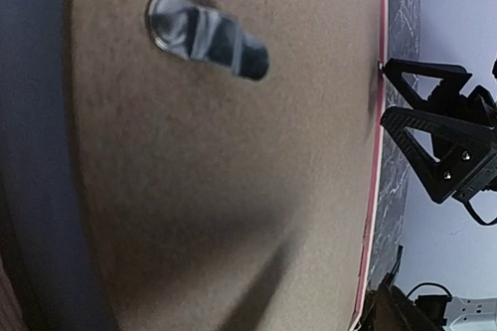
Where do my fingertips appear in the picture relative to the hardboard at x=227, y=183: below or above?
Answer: Below
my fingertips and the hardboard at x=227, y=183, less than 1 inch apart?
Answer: No
